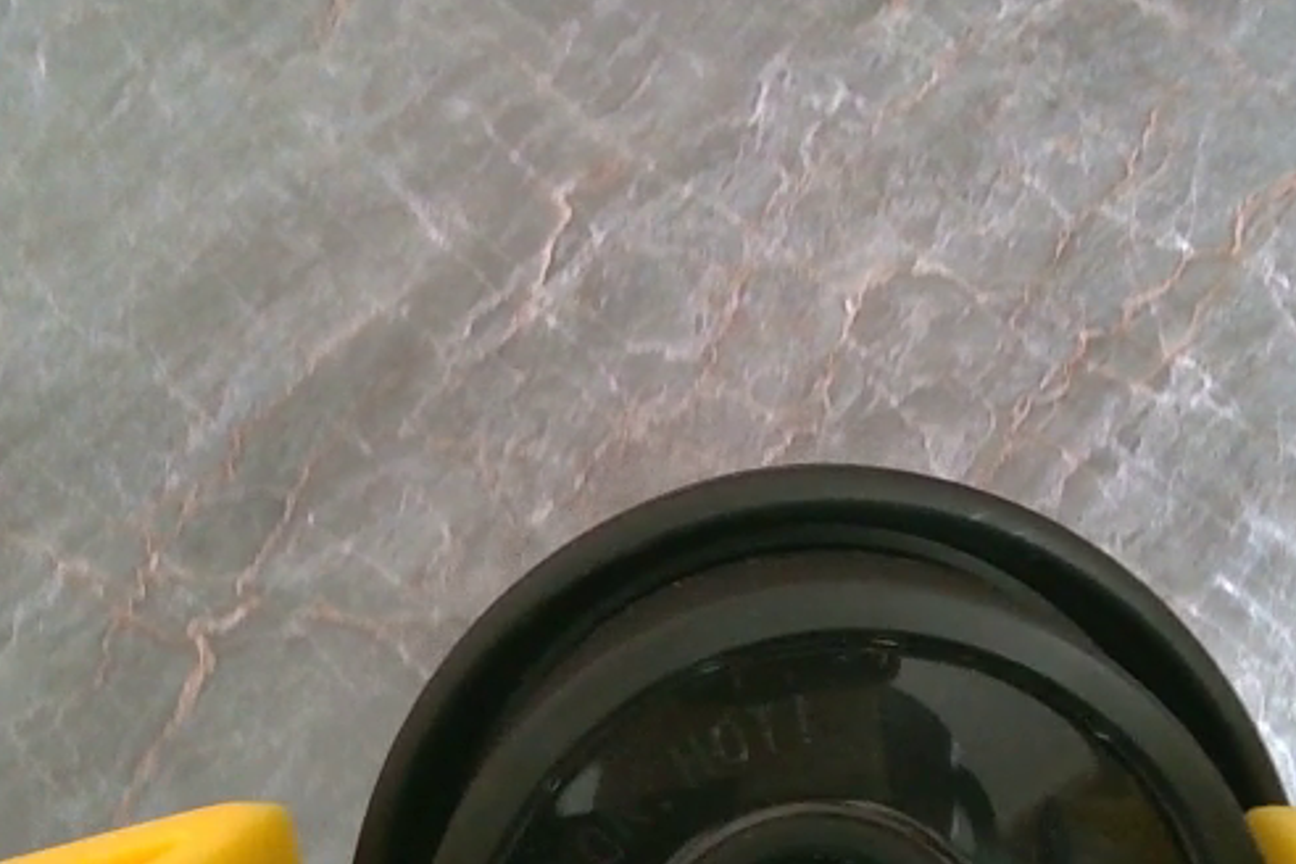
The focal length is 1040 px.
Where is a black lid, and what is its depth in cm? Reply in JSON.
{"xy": [794, 799], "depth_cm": 8.7}
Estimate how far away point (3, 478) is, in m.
0.196
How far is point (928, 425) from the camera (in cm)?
19.2
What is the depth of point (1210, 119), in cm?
19.8
